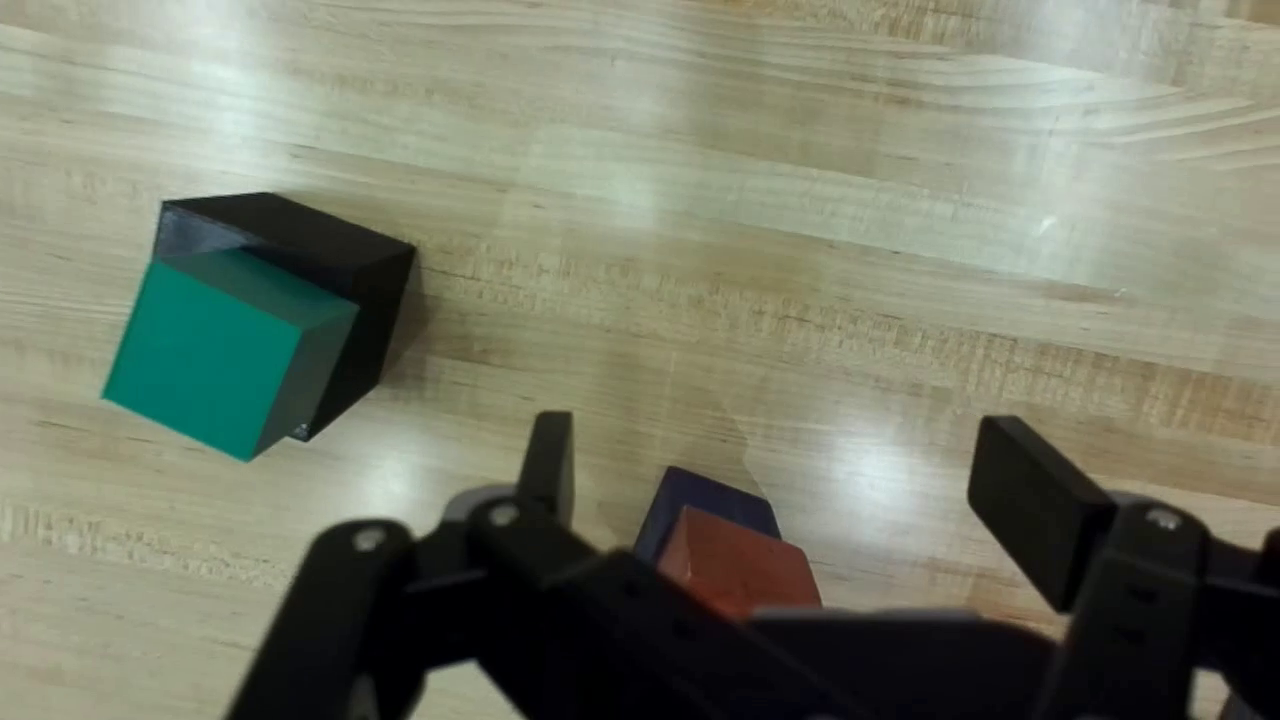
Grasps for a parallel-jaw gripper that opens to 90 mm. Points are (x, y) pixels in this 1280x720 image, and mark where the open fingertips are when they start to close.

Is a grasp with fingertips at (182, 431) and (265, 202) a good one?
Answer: Yes

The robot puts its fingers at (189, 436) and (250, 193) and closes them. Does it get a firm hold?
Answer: Yes

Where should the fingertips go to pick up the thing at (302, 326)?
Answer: [[123, 281], [389, 392]]

